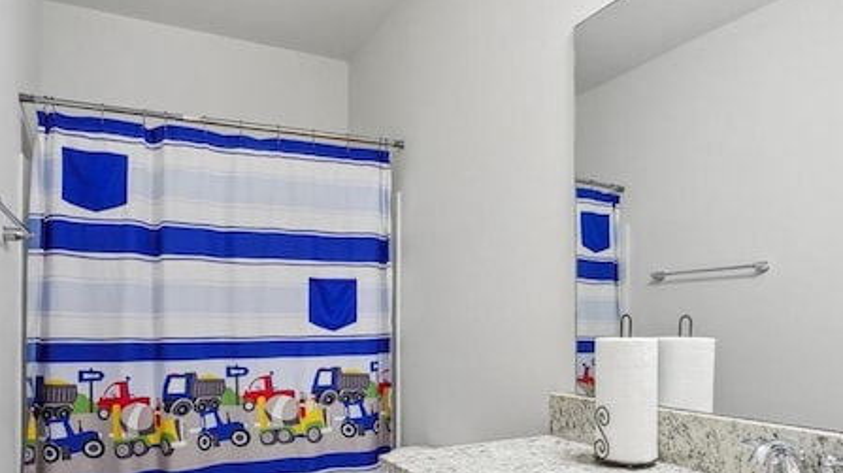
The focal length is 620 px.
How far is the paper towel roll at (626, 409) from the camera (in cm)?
134.7
